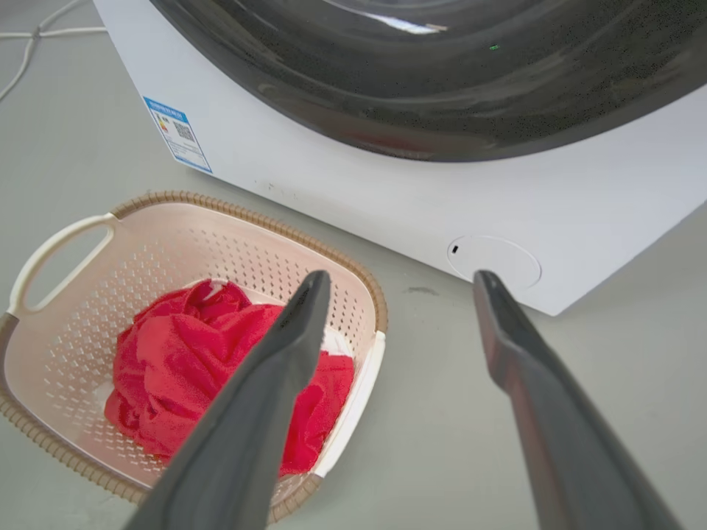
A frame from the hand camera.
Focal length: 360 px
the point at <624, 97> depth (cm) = 19.5
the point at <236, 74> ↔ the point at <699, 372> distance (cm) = 66.8
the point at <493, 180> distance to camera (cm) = 33.4
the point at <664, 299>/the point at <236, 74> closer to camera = point at <236, 74>
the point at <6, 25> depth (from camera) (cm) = 86.2
